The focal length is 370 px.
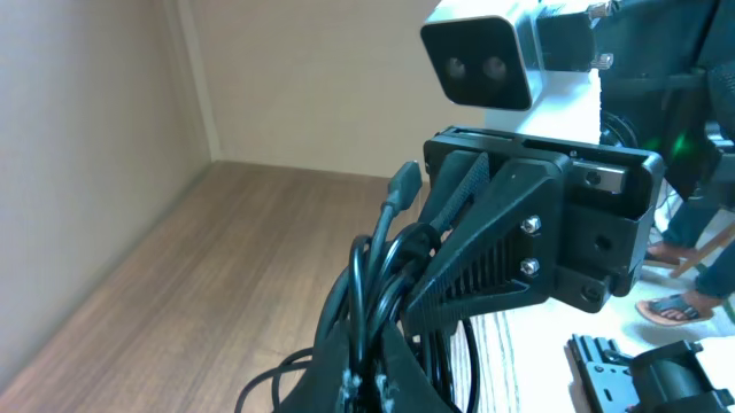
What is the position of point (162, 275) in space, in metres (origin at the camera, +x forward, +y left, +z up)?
(0.616, 0.342, -0.114)

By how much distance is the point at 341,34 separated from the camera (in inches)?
28.20

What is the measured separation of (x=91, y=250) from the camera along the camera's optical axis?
0.585 metres

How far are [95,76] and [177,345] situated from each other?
0.422 meters

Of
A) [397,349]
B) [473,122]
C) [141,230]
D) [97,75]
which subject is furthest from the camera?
[473,122]

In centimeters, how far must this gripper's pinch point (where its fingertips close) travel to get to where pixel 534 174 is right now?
9.1

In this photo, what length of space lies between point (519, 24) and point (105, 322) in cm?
64.5

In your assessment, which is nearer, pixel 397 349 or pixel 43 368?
pixel 397 349

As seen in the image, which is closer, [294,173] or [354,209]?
[354,209]

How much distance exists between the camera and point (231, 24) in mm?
735

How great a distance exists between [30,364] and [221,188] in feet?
1.432

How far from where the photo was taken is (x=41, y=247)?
503 mm

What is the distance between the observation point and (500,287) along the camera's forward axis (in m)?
0.154

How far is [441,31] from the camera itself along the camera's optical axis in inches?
5.46

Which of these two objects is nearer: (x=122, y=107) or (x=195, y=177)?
(x=122, y=107)

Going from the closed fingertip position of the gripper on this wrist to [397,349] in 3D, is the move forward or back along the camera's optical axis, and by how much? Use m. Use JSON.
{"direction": "back", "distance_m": 0.020}

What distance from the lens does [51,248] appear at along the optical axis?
20.34 inches

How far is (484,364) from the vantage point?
1.680 ft

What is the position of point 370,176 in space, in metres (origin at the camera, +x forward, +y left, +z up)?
(0.887, -0.005, 0.075)

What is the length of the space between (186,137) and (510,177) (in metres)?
0.811

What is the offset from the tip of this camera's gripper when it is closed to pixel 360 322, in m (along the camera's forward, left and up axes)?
(0.001, 0.001, 0.004)

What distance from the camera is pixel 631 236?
142 mm

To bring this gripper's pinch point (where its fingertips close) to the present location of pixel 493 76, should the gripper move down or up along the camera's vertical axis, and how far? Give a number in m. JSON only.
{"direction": "up", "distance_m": 0.084}

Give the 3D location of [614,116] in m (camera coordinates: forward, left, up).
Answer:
(0.191, -0.128, 0.047)

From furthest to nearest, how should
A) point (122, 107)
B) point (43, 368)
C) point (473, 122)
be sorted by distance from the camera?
point (473, 122)
point (122, 107)
point (43, 368)

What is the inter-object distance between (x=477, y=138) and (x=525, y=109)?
33mm
